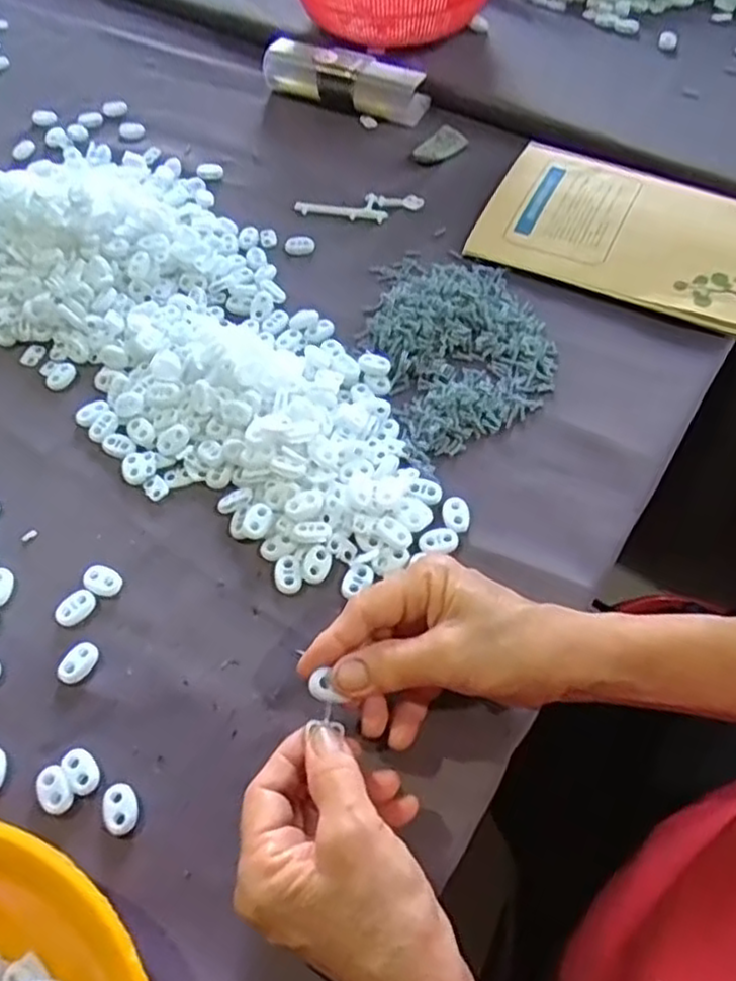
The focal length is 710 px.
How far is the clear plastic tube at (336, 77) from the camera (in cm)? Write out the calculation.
Edges: (263, 58), (430, 102)
Physical size ≈ 15.8 cm
Size in pixels = √((430 − 263)² + (102 − 58)²) = 173 px
Depth = focal length × physical size / size in pixels = 710 × 15.8 / 173 = 64.8 cm
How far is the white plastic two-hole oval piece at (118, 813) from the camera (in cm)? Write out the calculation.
Edges: (120, 782), (120, 837)
Physical size ≈ 2.6 cm
Size in pixels = 837 − 782 = 55 px
Depth = focal length × physical size / size in pixels = 710 × 2.6 / 55 = 33.6 cm
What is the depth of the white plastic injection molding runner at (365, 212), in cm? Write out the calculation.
Edges: (294, 205), (420, 210)
Physical size ≈ 10.2 cm
Size in pixels = √((420 − 294)² + (210 − 205)²) = 126 px
Depth = focal length × physical size / size in pixels = 710 × 10.2 / 126 = 57.5 cm
